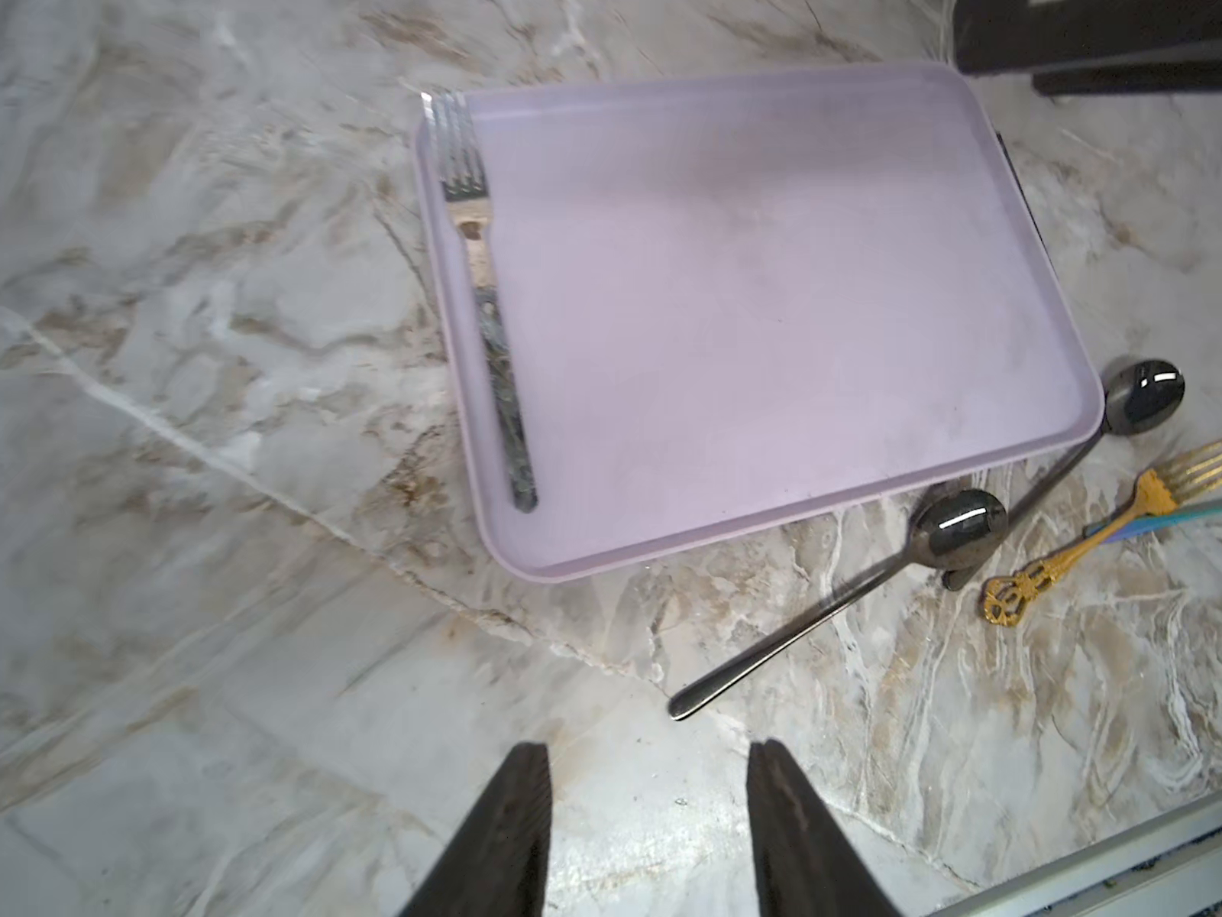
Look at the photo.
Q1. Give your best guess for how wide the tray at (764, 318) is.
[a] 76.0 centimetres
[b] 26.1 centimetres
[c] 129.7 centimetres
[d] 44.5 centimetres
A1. [b] 26.1 centimetres

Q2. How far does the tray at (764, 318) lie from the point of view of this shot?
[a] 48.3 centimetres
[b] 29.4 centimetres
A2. [b] 29.4 centimetres

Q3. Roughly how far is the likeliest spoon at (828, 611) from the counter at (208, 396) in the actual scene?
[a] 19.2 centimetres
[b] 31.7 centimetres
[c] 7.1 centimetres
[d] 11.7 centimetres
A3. [b] 31.7 centimetres

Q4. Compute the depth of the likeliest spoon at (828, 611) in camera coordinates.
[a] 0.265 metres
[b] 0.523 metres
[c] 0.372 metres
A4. [a] 0.265 metres

